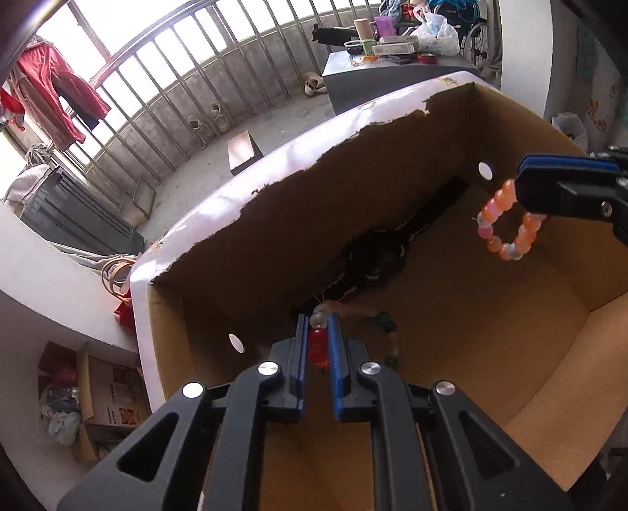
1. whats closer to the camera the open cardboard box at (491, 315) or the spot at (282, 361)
the spot at (282, 361)
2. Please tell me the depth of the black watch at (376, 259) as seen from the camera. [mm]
197mm
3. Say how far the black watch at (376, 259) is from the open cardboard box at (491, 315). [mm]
112mm
